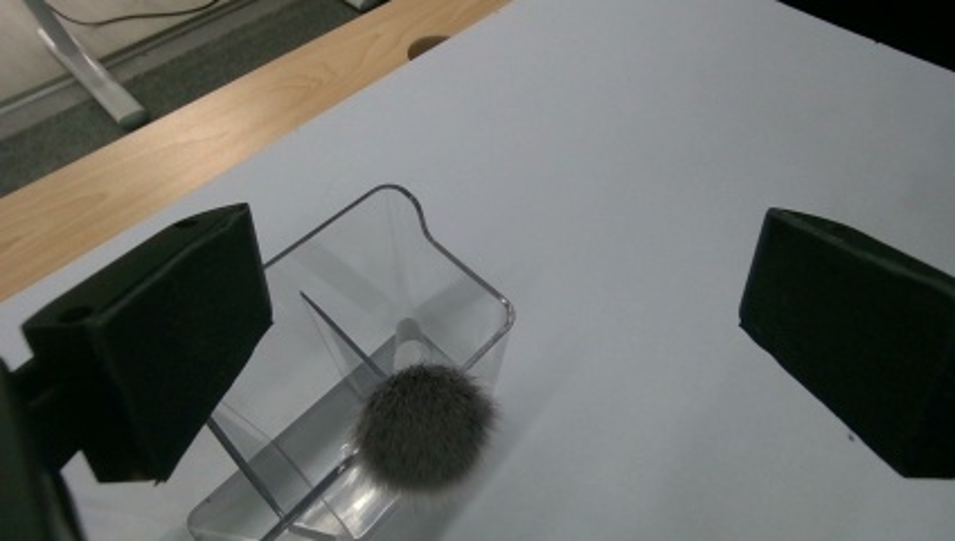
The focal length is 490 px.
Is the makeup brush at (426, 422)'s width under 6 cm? Yes.
